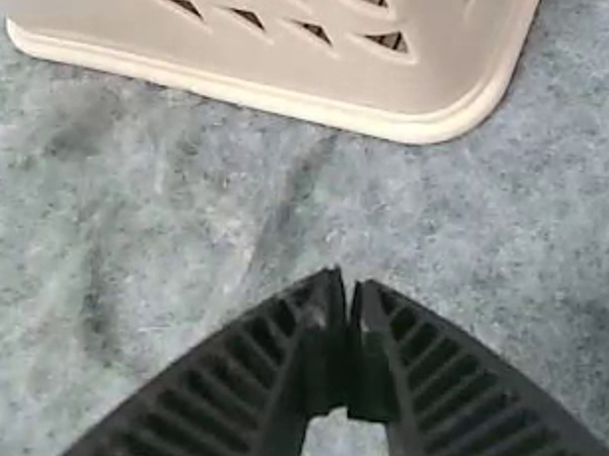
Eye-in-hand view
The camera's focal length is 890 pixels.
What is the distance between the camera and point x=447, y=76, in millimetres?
Maybe 180 mm.
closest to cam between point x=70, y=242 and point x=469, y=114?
Point x=469, y=114, it seems.
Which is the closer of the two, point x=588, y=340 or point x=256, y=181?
Point x=588, y=340 is nearer the lens.
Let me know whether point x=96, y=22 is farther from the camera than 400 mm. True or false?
false
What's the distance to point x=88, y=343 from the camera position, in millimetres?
Looks like 205 mm.
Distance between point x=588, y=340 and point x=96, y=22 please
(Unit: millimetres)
About 134 mm.
